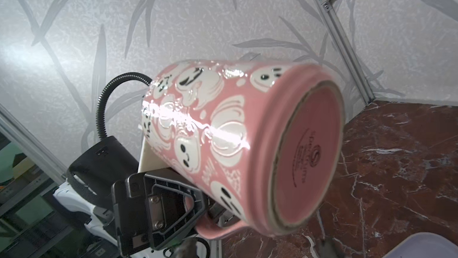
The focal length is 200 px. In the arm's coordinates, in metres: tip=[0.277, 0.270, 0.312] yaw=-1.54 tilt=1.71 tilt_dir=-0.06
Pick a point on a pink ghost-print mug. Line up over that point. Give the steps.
Pink ghost-print mug: at (243, 124)
Spot straight below the gripper: (253, 247)
Error right in the picture ≈ 0.027 m (as if seen from straight overhead; perspective puts the point's pixel left of the landing spot)
Error up in the picture ≈ 0.002 m
Picture right, in the arm's axes = (cos(yaw), sin(yaw)) = (cos(-1.54), sin(-1.54)) = (0.031, -1.000)
Picture up, in the arm's axes = (-sin(yaw), cos(yaw)) = (1.000, 0.031)
Move = error right × picture right + error up × picture up = 0.027 × (0.031, -1.000) + 0.002 × (1.000, 0.031) = (0.003, -0.027) m
Goal = tip + move = (0.277, 0.270) + (0.003, -0.027) = (0.280, 0.243) m
Length of the move = √(0.003² + (-0.027)²) = 0.027 m
Lined up to begin with (within 0.02 m)? 0.027 ≥ 0.02, so no
